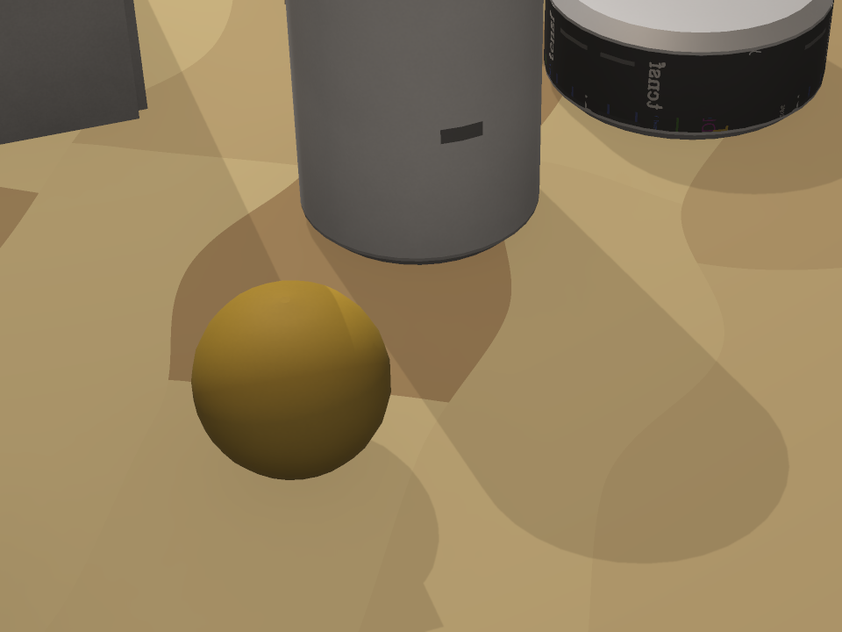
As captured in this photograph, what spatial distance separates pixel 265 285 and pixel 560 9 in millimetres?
166

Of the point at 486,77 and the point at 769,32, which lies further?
the point at 769,32

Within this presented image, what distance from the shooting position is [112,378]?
439 millimetres

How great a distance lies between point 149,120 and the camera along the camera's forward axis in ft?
1.759

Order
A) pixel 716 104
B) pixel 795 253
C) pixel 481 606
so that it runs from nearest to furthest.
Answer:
pixel 481 606, pixel 795 253, pixel 716 104

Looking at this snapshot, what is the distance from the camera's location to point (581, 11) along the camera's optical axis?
0.514m

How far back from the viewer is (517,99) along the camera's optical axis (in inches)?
17.83

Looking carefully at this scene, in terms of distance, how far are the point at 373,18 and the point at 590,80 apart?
11.0 cm

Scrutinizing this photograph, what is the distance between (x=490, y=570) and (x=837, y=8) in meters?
0.279

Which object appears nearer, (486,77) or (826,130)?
(486,77)

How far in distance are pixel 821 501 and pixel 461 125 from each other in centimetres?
12.8

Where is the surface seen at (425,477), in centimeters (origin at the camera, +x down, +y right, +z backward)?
(3.7, 0.1, -40.9)

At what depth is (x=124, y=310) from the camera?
1.514 feet

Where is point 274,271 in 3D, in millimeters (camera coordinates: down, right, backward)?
(-12, -39, -473)

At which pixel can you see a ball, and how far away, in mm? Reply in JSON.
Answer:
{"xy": [291, 379], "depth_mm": 380}

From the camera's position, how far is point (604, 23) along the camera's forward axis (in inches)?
20.01

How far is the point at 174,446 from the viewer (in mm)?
419

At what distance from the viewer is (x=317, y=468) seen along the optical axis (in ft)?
1.288
